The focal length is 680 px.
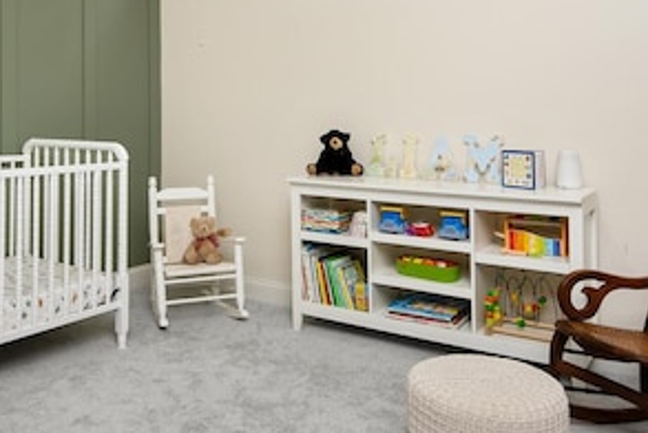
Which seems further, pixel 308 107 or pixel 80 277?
pixel 308 107

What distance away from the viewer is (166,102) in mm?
4254

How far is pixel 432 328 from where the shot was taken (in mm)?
3185

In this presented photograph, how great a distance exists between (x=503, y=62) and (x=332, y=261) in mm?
1258

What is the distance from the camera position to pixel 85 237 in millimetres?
3085

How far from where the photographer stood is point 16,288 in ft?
8.95

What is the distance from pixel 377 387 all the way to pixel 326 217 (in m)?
0.96

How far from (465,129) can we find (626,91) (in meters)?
0.70

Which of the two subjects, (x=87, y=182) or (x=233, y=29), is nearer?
(x=87, y=182)

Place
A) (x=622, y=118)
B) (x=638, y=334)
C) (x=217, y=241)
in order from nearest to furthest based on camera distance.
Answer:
(x=638, y=334) → (x=622, y=118) → (x=217, y=241)

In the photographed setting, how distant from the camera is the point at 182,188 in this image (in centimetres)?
392

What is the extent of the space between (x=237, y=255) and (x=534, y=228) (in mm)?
1474

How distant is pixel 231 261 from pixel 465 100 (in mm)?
1610

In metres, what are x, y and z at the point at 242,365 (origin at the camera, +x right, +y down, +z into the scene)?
(-0.37, 0.65, 2.99)

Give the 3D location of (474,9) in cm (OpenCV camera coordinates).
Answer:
(70, -99, 326)

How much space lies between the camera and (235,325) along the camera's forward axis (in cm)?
355

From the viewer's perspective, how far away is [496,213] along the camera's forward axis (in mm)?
3208

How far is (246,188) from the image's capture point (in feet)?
13.2

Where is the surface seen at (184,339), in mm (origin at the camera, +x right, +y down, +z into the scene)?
(-693, 597, 3309)

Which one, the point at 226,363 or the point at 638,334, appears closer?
the point at 638,334

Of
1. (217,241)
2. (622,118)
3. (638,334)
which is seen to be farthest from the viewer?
(217,241)

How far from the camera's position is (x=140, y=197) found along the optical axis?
418cm

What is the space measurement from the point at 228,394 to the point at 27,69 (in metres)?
2.04
